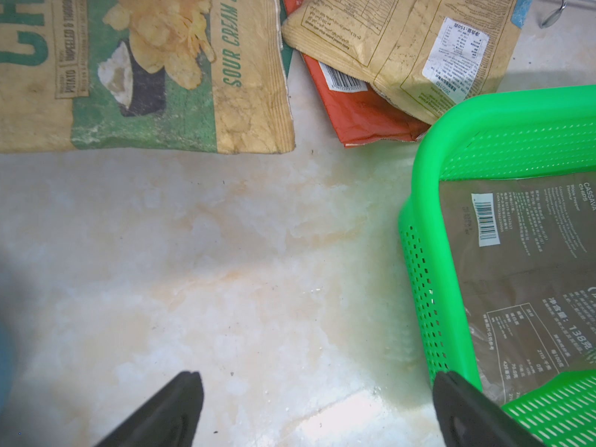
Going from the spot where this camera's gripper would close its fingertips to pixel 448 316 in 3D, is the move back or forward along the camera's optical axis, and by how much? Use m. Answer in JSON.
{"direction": "forward", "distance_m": 0.042}

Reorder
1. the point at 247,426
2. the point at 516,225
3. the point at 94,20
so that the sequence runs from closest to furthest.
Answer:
the point at 94,20 < the point at 247,426 < the point at 516,225

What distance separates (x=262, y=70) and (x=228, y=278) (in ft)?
0.52

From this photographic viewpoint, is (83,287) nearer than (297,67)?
Yes

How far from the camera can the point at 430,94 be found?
232mm

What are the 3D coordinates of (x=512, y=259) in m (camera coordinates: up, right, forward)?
(-0.033, 0.208, 0.231)

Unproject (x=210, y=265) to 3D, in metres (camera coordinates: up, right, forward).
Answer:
(-0.033, -0.072, 0.209)

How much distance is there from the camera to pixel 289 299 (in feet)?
0.70

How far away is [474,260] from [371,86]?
178 mm

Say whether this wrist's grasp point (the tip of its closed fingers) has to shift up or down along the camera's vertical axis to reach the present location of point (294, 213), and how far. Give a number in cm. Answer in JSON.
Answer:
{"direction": "up", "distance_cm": 6.2}

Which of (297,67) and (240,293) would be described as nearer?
(240,293)

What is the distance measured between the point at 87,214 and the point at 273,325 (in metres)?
0.17

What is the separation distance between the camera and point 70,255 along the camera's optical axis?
19.6 centimetres

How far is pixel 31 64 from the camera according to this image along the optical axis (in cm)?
16.3

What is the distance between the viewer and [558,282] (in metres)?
0.23

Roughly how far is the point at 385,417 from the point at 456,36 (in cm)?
34.1

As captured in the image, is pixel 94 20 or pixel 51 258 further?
pixel 51 258

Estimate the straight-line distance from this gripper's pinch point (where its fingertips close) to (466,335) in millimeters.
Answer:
98

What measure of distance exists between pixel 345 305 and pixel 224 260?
4.37 inches

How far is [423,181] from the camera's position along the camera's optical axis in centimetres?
14.6

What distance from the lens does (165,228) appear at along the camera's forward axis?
0.685ft

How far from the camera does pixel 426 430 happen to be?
0.691 feet

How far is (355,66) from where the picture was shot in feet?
0.76

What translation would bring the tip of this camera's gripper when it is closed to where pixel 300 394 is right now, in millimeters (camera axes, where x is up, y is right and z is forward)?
(-78, -2, 109)

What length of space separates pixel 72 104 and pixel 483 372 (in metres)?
0.34

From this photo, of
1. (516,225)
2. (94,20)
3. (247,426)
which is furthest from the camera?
(516,225)

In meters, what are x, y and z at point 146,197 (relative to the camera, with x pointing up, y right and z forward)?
(0.019, -0.123, 0.211)
